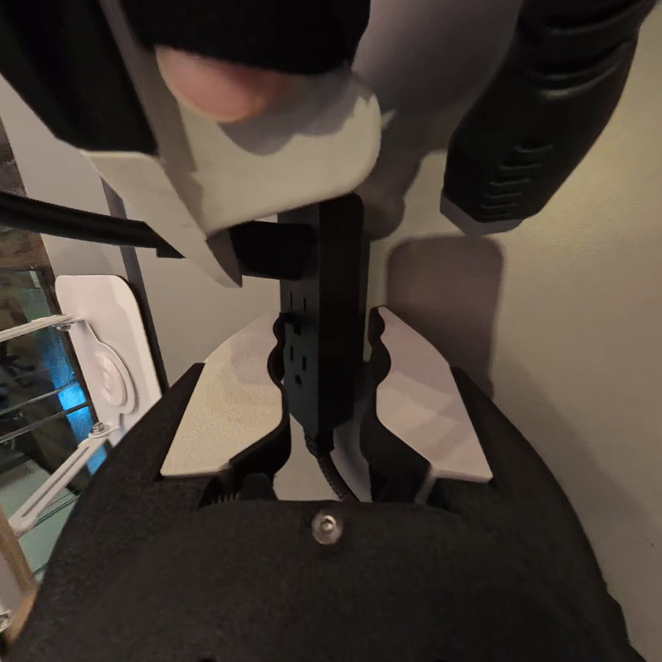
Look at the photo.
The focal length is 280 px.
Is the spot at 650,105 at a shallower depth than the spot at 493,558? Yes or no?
no
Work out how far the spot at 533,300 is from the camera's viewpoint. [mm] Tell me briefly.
112 millimetres or so.
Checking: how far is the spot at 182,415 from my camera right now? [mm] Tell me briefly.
It's 74 millimetres away.
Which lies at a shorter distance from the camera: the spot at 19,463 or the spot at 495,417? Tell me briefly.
The spot at 495,417 is closest.
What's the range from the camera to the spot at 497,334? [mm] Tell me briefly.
It's roughly 122 millimetres from the lens.
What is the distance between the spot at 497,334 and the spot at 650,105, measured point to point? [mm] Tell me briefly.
Around 83 millimetres.
